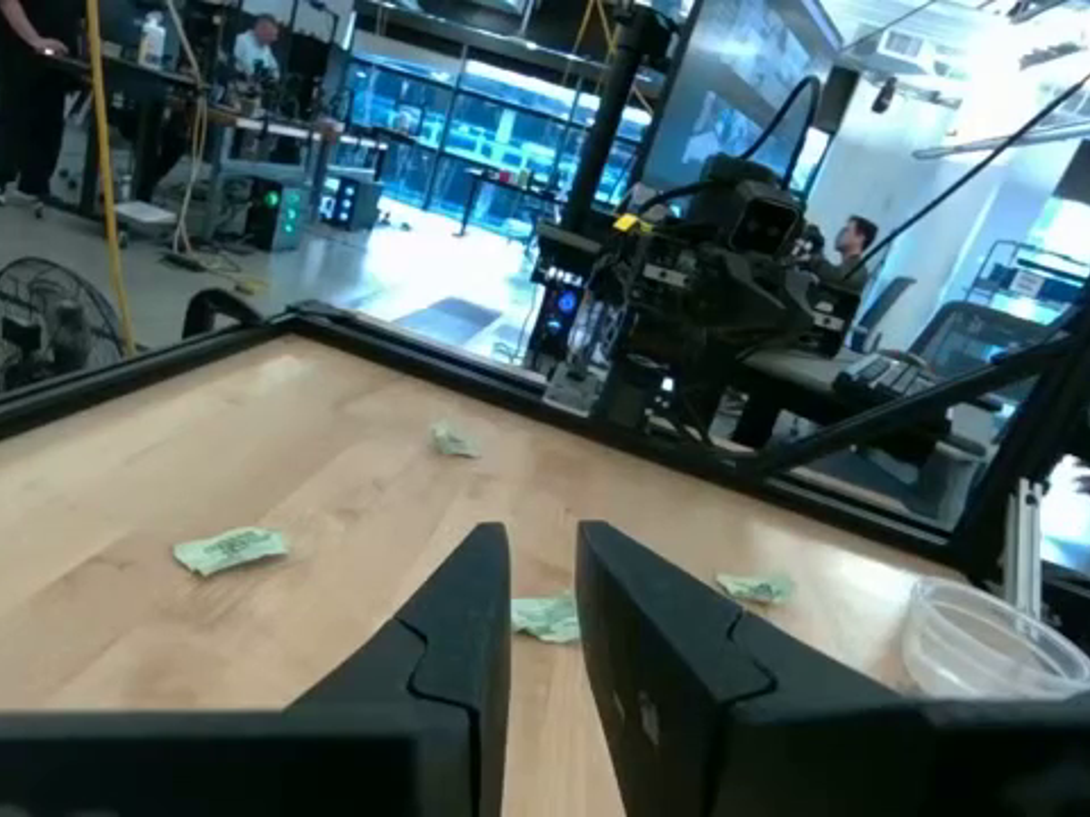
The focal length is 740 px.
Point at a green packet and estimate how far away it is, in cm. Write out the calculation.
Pixel: (244, 545)
Endpoints: (182, 562), (281, 536)
Apparent size = √((281 - 182)² + (562 - 536)²) = 102 px
Actual size ≈ 5.8 cm
Depth = focal length · actual size / apparent size = 740 · 5.8 / 102 = 42.1 cm
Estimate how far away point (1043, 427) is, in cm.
65.5
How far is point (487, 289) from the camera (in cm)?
478.9
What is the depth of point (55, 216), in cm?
422.0
